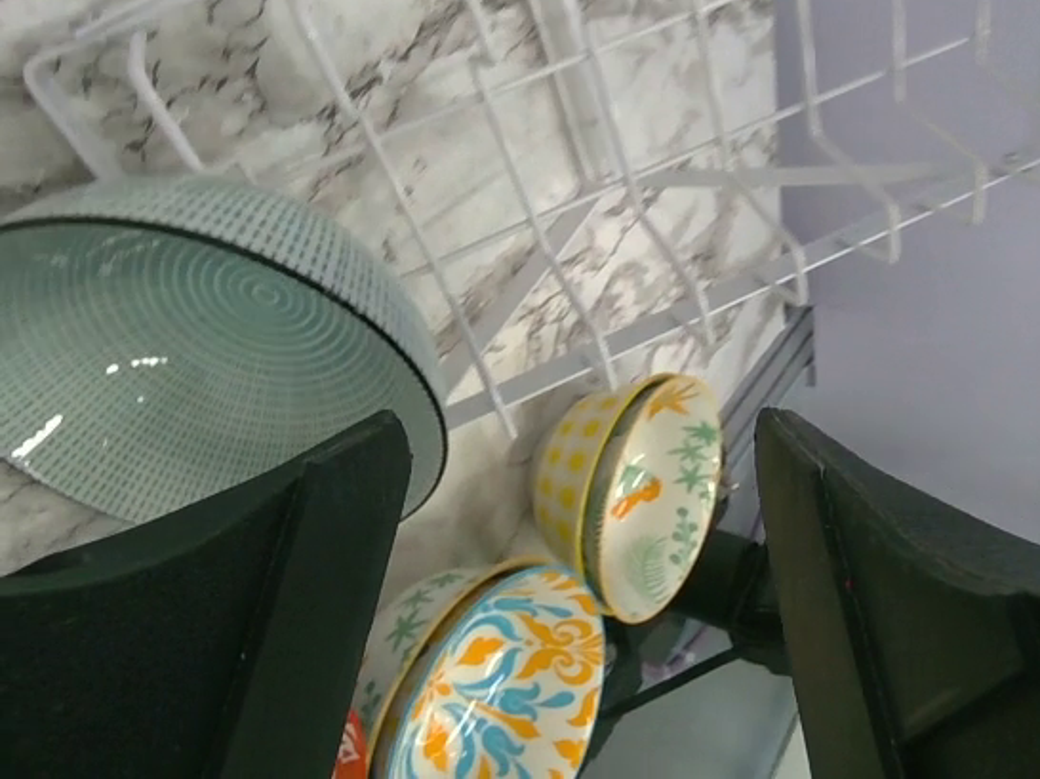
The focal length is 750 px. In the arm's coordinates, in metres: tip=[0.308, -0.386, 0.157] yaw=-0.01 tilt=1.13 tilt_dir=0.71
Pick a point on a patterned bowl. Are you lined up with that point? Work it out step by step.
Patterned bowl: at (197, 387)
Where the gripper would land if lowered straight down: (436, 392)
Offset right in the image ≈ -0.003 m
Offset up in the image ≈ -0.014 m
Image right, in the arm's axes = (cos(yaw), sin(yaw)) = (cos(-0.01), sin(-0.01)) = (1.000, -0.010)
Image up, in the arm's axes = (-sin(yaw), cos(yaw)) = (0.010, 1.000)
Move = offset right * image right + offset up * image up = -0.003 * (1.000, -0.010) + (-0.014) * (0.010, 1.000) = (-0.003, -0.014) m
Goal = tip + move = (0.308, -0.386) + (-0.003, -0.014) = (0.305, -0.400) m
Length of the move = sqrt((-0.003)^2 + (-0.014)^2) = 0.014 m
Lined up (within 0.02 m)? 0.014 < 0.02, so yes
